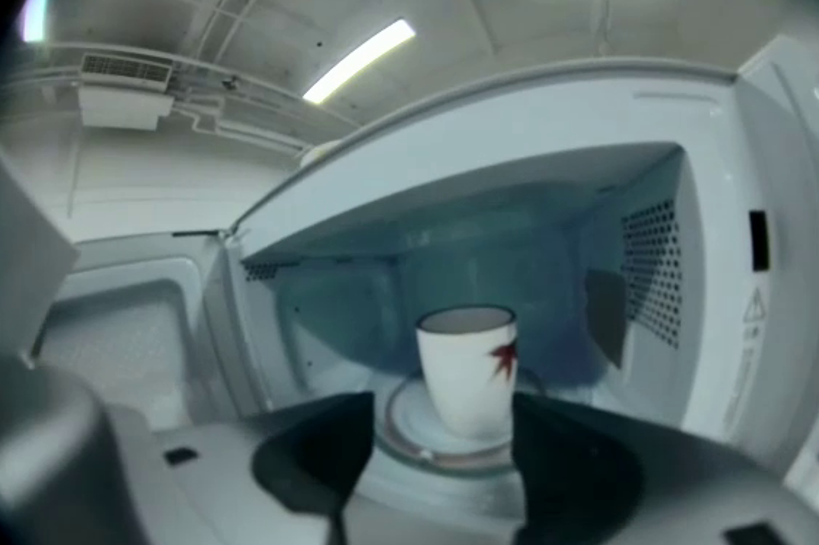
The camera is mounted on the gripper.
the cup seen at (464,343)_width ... 6.9cm
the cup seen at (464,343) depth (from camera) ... 13.6cm
